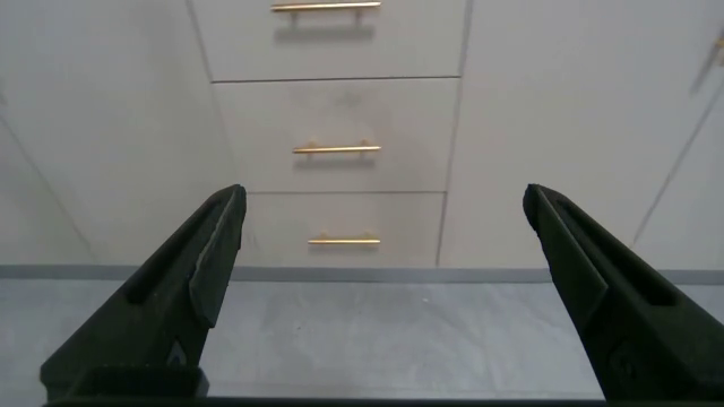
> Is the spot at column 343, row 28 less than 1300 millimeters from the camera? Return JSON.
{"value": true}
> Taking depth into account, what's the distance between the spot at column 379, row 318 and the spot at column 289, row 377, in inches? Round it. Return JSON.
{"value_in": 9}
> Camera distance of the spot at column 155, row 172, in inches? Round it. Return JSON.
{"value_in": 28}
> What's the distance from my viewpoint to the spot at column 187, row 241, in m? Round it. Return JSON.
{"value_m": 0.11}
